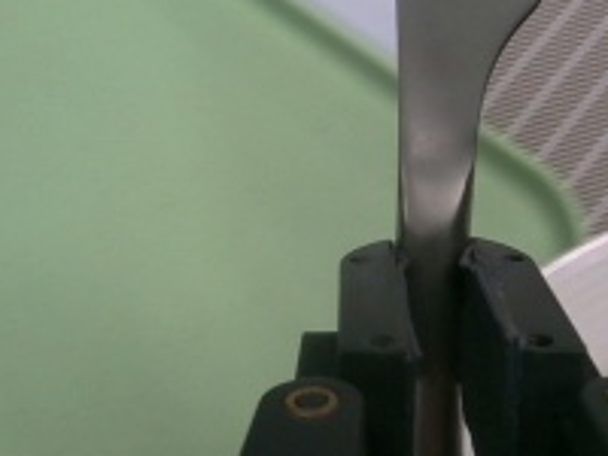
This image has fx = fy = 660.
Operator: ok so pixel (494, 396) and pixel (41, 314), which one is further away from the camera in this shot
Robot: pixel (41, 314)
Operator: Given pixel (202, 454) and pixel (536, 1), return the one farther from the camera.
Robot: pixel (202, 454)
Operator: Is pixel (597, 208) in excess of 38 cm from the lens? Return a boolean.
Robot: false
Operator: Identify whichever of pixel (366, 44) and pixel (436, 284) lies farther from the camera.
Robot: pixel (366, 44)
